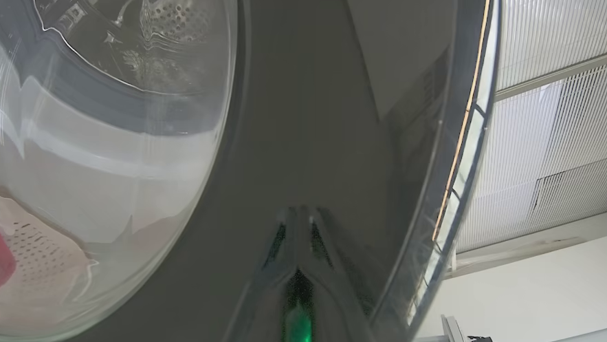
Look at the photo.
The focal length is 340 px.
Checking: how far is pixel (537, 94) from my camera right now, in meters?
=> ~1.718 meters
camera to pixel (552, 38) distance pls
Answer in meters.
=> ~1.518 meters
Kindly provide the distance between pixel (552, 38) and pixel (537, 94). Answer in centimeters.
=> ~29.7 centimeters
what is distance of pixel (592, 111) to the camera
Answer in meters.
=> ~1.815 meters
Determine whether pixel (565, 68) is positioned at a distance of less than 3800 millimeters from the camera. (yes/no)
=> yes
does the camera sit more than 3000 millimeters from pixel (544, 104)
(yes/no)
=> no
